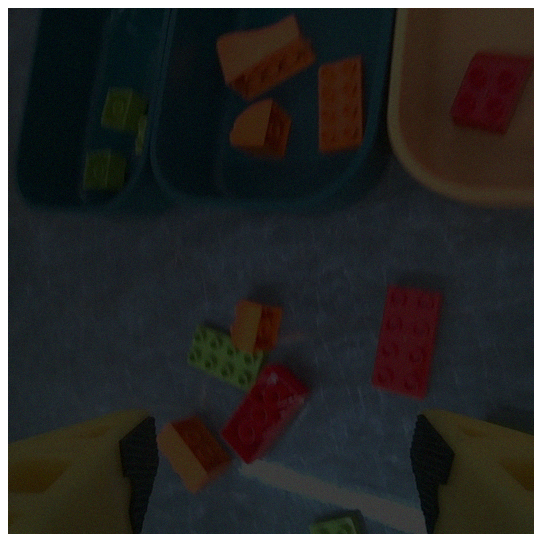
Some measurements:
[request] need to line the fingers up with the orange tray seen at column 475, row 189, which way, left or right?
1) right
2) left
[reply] 1)
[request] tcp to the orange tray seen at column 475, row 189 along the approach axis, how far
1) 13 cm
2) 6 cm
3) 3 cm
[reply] 1)
